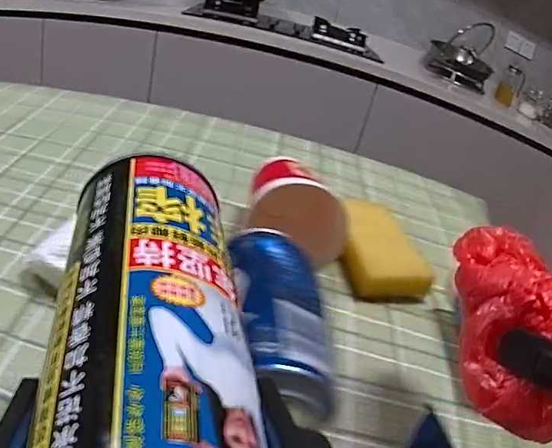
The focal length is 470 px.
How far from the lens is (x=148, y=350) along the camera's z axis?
0.263ft

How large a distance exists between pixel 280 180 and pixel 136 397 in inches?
9.51

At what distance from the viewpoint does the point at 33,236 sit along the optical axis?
0.28 metres

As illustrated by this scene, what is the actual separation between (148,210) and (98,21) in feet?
5.43

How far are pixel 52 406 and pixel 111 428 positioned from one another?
16 mm

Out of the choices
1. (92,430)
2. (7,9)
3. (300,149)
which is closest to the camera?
(92,430)

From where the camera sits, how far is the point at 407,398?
0.862 ft

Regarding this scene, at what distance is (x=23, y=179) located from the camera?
1.115 feet

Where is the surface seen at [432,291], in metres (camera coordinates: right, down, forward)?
(0.130, 0.051, 0.365)

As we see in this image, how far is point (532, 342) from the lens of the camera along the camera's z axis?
171 millimetres

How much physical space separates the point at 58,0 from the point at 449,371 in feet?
5.83

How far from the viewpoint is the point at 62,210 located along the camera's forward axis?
0.32 m

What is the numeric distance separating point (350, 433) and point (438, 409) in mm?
69

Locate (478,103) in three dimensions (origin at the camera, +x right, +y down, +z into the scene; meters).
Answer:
(0.785, -0.452, 1.615)

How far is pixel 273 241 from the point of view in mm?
248

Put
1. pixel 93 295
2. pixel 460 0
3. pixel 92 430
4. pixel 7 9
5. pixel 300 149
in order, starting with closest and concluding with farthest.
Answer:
pixel 92 430
pixel 93 295
pixel 300 149
pixel 7 9
pixel 460 0

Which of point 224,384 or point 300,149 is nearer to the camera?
point 224,384

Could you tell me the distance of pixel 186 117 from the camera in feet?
1.70

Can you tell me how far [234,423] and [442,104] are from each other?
1720mm

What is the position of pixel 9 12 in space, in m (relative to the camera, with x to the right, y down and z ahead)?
(-0.950, -0.849, 1.447)

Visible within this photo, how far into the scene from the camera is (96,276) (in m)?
0.10

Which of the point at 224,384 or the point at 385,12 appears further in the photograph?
the point at 385,12

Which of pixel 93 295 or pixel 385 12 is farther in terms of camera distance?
pixel 385 12
